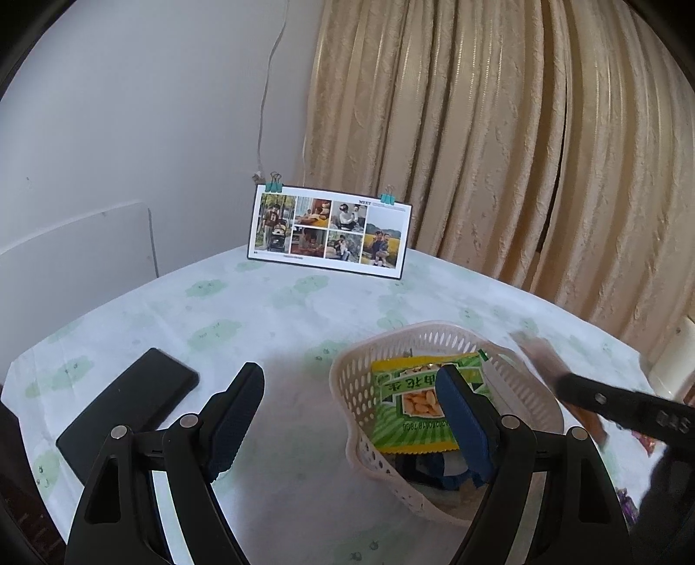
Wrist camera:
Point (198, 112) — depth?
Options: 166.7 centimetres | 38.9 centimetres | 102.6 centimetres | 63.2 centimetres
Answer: 63.2 centimetres
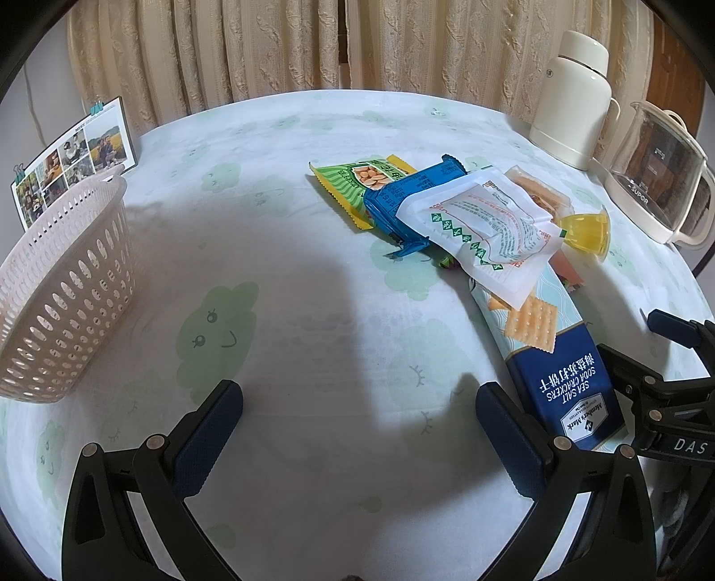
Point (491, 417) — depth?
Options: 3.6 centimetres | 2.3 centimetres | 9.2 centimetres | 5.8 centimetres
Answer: 9.2 centimetres
